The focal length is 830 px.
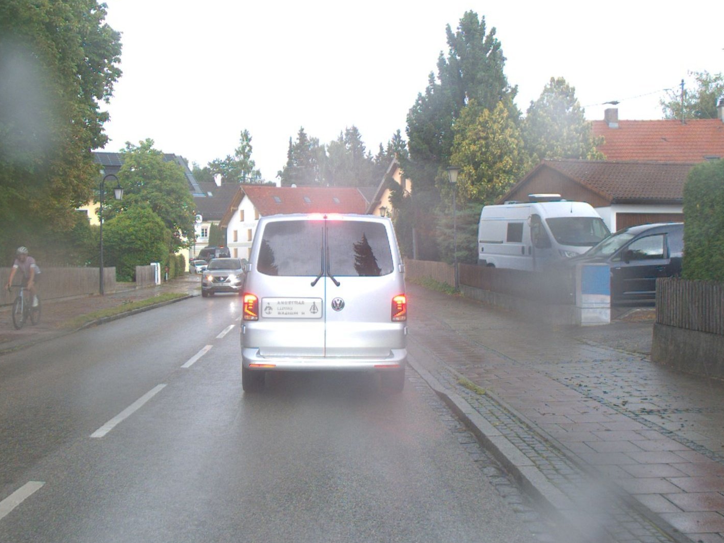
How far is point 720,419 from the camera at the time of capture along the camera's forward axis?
287 inches

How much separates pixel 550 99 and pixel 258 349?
86.1 ft

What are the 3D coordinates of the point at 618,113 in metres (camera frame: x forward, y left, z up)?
(41.07, -12.50, 7.37)

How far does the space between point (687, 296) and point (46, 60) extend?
1575cm

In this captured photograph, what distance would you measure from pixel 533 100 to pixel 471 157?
427 centimetres

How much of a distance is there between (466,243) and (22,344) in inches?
695

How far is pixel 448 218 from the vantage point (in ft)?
110

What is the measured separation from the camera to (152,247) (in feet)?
159

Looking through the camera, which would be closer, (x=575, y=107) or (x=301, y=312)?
(x=301, y=312)

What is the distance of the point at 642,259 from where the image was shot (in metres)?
18.2

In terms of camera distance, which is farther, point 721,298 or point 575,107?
point 575,107

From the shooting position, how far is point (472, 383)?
381 inches

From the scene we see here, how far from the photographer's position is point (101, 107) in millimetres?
28294

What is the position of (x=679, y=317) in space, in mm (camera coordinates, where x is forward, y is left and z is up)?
(10974, -4104, -565)

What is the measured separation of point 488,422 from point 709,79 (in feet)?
238

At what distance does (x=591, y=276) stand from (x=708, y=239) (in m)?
6.56

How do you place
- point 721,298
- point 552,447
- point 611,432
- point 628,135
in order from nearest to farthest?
point 552,447 < point 611,432 < point 721,298 < point 628,135

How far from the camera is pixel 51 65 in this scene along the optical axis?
22025mm

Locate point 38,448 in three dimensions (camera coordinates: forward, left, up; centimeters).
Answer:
(673, 267, -139)

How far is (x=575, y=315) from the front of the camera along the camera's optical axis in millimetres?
17468

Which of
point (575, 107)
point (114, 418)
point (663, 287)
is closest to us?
point (114, 418)

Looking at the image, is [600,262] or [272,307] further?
[600,262]

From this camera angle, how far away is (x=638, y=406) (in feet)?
26.4
